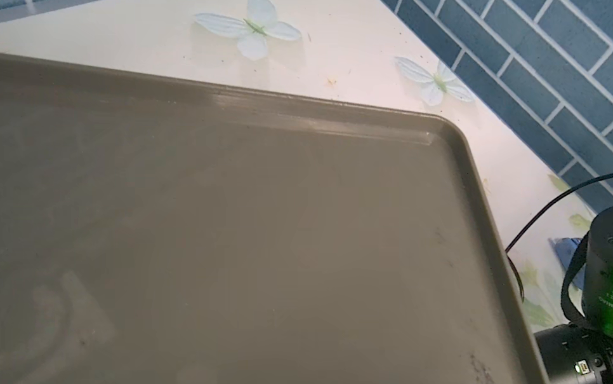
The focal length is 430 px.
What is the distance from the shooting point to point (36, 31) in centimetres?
43.4

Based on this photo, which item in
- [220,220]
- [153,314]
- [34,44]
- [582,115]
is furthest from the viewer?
[582,115]

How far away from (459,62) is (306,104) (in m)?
0.54

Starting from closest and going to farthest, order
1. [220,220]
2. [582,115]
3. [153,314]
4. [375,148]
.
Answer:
[153,314]
[220,220]
[375,148]
[582,115]

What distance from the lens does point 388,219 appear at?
0.510ft

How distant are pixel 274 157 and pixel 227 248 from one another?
1.52 inches

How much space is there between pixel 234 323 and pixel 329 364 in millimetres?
30

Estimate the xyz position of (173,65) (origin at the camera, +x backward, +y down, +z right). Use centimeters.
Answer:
(-45.5, -11.0, -12.4)

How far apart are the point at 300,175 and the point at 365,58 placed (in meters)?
0.42

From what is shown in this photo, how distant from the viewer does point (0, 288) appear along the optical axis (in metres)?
0.12

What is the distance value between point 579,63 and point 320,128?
1.601 feet

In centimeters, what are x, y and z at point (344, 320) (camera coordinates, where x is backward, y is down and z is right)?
(-13.1, 3.8, 1.3)

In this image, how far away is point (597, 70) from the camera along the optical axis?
493 millimetres

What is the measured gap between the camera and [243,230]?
0.14 metres

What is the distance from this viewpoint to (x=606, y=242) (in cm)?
21.4

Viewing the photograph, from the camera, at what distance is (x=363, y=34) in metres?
0.57

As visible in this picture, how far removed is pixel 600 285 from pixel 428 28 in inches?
20.29

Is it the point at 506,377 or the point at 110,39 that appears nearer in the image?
the point at 506,377

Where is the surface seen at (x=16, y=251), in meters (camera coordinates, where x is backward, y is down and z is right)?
(-0.124, 0.016, -0.075)

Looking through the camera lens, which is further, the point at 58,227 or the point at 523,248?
the point at 523,248

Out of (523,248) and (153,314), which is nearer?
(153,314)

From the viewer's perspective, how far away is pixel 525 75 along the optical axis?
1.850ft

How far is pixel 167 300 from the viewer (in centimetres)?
12.4
